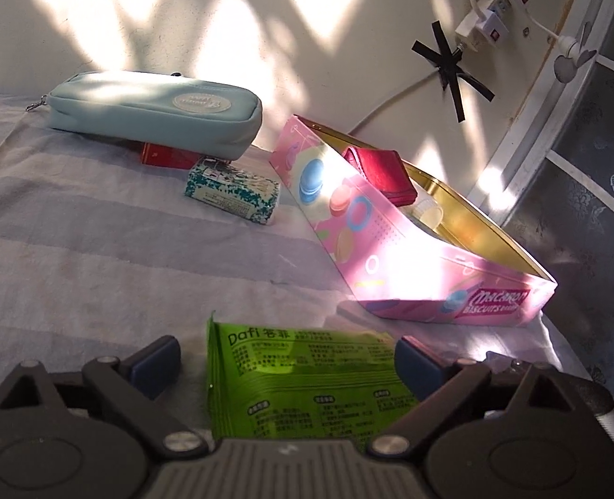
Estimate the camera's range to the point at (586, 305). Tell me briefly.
Estimated at 52.2 centimetres.
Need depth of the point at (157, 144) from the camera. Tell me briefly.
28.3 centimetres, roughly.
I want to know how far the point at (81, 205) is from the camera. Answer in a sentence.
I'd estimate 19.9 centimetres.
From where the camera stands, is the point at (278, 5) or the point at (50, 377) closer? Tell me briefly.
Closer: the point at (50, 377)
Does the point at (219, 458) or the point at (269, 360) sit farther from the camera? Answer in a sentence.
The point at (269, 360) is more distant.
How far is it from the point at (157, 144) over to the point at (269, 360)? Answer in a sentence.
I'd say 23.3 centimetres.
